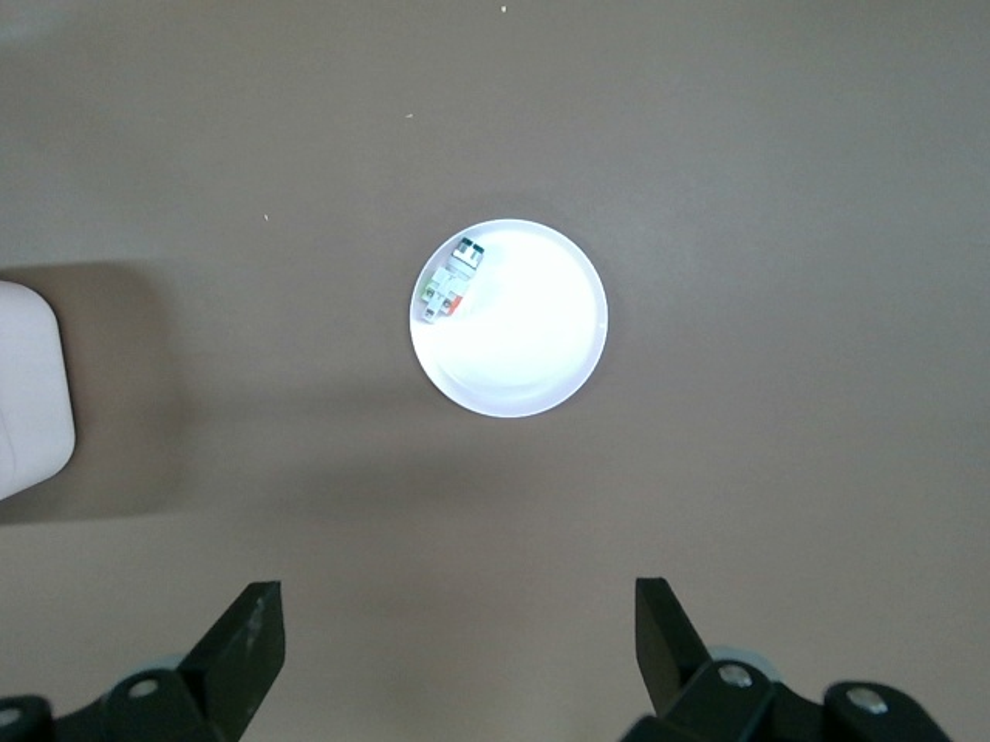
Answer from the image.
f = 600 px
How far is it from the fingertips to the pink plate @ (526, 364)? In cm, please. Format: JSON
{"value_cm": 42}

